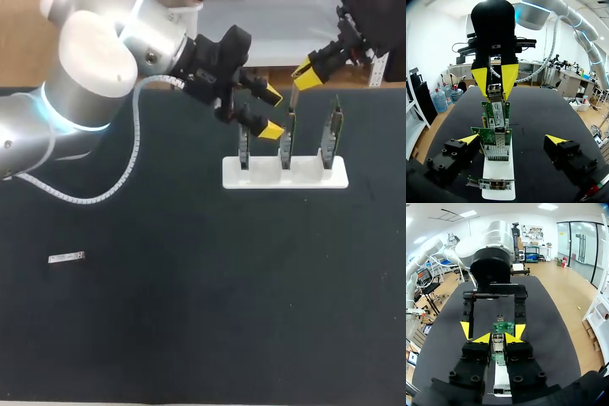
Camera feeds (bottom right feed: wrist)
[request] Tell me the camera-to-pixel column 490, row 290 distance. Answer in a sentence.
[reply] The estimated depth of pixel column 490, row 290 from the camera is 179 millimetres.
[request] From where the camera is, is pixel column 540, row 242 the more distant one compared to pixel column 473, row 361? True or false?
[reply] true
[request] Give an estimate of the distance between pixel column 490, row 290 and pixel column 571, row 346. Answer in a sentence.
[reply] Taking depth into account, pixel column 490, row 290 and pixel column 571, row 346 are 353 millimetres apart.
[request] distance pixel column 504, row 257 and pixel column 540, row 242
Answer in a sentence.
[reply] Measured point to point, pixel column 504, row 257 and pixel column 540, row 242 are 4577 millimetres apart.
